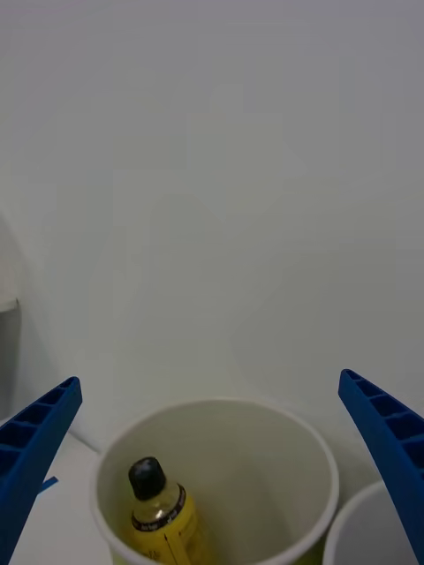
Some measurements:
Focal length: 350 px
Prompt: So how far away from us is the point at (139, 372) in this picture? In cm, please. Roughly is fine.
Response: 51 cm, roughly.

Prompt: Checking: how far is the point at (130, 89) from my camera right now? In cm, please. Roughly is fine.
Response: Around 40 cm.

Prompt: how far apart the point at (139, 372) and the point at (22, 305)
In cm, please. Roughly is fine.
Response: About 34 cm.

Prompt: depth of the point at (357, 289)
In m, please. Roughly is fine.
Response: Maybe 0.29 m.

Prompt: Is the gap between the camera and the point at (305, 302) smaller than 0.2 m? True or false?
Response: false

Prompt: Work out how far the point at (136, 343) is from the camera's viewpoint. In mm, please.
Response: It's about 495 mm away.

